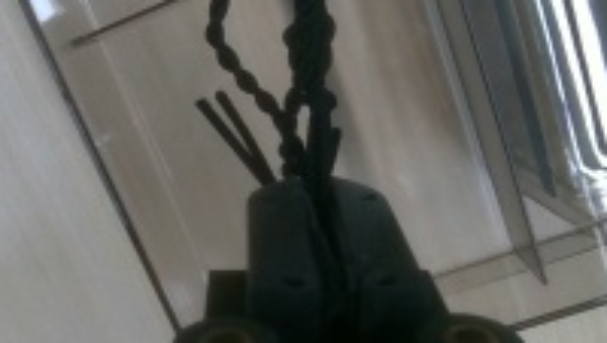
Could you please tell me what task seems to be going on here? The gripper seems to be handling some dark cords.
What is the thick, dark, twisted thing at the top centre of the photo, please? A thick twisted cord or rope
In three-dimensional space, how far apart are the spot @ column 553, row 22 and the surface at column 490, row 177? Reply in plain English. distance from the spot @ column 553, row 22 to the surface at column 490, row 177 is roughly 50mm
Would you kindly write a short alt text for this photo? A close-up view from a gripper camera, with dark items in front of a pale surface and clear panels.
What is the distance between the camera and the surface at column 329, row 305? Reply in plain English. Along the camera's viewing axis, the surface at column 329, row 305 is 84mm out.
